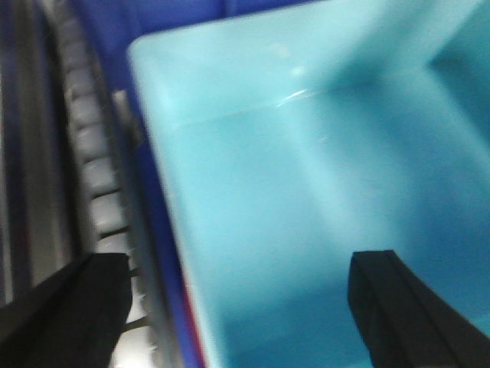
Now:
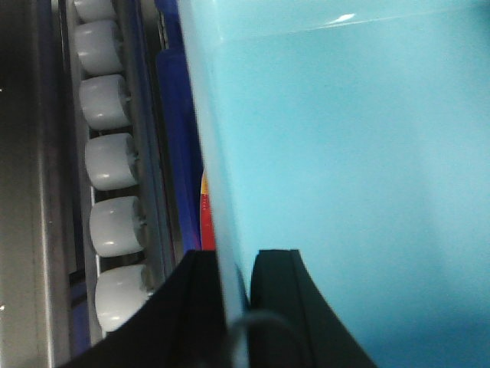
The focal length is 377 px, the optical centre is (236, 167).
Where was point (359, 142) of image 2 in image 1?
[271, 180]
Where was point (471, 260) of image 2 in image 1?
[350, 245]
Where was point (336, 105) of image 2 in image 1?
[254, 160]
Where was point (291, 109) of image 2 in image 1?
[226, 165]
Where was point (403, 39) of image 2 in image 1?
[291, 118]
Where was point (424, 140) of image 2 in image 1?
[311, 175]
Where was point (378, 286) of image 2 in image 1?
[292, 267]
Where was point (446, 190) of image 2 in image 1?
[328, 204]
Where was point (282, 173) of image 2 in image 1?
[224, 204]
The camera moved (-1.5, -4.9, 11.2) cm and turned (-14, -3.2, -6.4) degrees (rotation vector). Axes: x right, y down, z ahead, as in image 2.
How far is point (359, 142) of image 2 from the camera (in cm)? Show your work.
In image 1: (271, 180)
Lens distortion: small
With the camera's turn undone = (271, 180) rotated by (14, 3.2, 6.4) degrees = (297, 92)
Disparity in x = 297 - 359 = -62 px
Pixels from centre = 297 - 236 = 61 px
Depth = (focal length * move right - pixels from centre * move ahead) / disparity = (377 * (-1.5) - 61 * 11.2) / (-62) = (-565.5 - 683.2) / (-62) = -1248.7 / (-62) = 20.1 cm
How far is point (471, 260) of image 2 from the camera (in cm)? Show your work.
In image 1: (350, 245)
Lens distortion: small
With the camera's turn undone = (350, 245) rotated by (14, 3.2, 6.4) degrees = (366, 166)
Disparity in x = 366 - 471 = -105 px
Pixels from centre = 366 - 236 = 130 px
Depth = (focal length * move right - pixels from centre * move ahead) / disparity = (377 * (-1.5) - 130 * 11.2) / (-105) = (-565.5 - 1456) / (-105) = -2021.5 / (-105) = 19.3 cm
